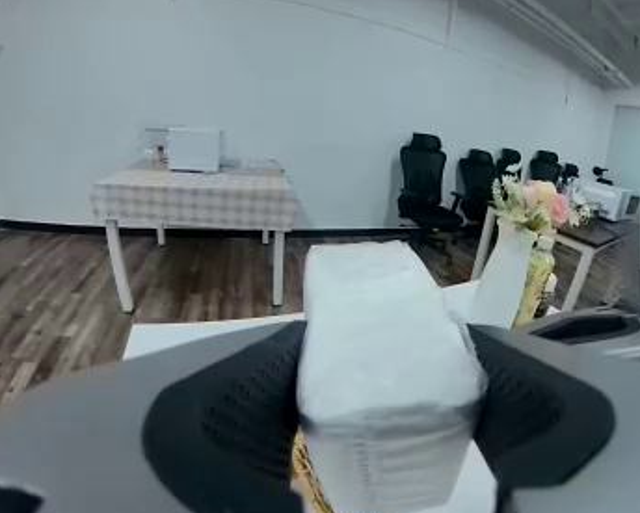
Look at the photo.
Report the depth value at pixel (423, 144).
It's about 2.36 metres away.
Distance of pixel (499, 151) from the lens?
Approximately 2.80 metres.
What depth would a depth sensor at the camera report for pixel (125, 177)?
Around 1.37 metres.
